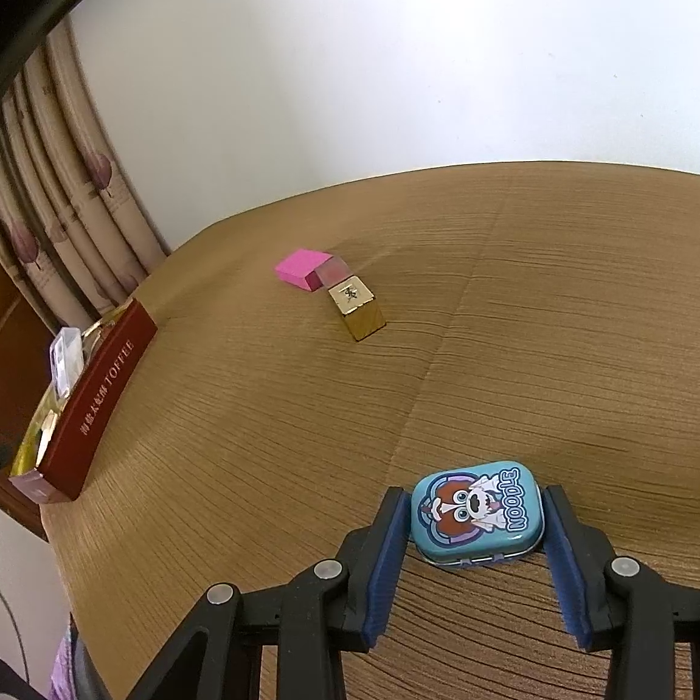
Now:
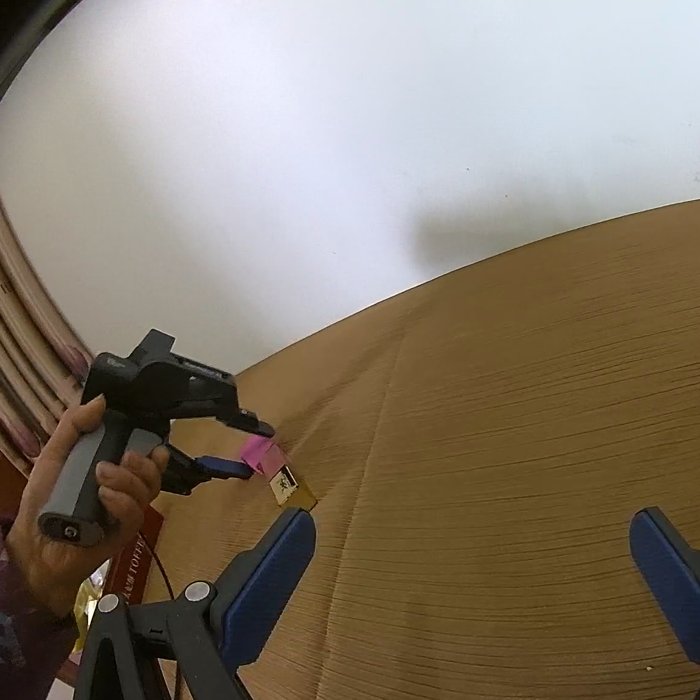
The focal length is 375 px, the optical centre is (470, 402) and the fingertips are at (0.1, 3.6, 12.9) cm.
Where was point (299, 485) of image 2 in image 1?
[374, 296]
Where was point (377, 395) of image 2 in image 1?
[476, 238]
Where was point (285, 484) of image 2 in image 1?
[354, 293]
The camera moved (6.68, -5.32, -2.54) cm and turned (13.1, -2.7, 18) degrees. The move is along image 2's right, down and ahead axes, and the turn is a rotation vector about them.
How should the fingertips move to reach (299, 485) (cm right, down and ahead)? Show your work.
Match in image 1: (374, 296)
Lens distortion: too large to triangulate
Depth ~ 25.1 cm
Right of the camera ~ -12.6 cm
Down from the camera ~ 6.1 cm
From the fingertips = (right, down, depth) - fingertips = (-12.6, 6.1, 25.1) - (0.1, 3.6, 12.9) = (-12.7, 2.5, 12.2) cm
Between the fingers? no
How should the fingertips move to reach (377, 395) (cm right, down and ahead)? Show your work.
Match in image 1: (476, 238)
Lens distortion: small
With the camera's turn undone = (476, 238) rotated by (-13.1, 2.7, -18) degrees = (458, 334)
Shift in x = 458 - 377 = 81 px
Pixels from centre = 458 - 470 = -12 px
Depth = (focal length * move right - pixels from centre * move ahead) / shift = (375 * 6.68 - (-12) * (-2.54)) / 81 = (2505 - 30.48) / 81 = 2474.52 / 81 = 30.5 cm
Right of the camera ~ -7.8 cm
Down from the camera ~ -0.6 cm
From the fingertips = (right, down, depth) - fingertips = (-7.8, -0.6, 30.5) - (0.1, 3.6, 12.9) = (-7.9, -4.2, 17.6) cm
Between the fingers? no
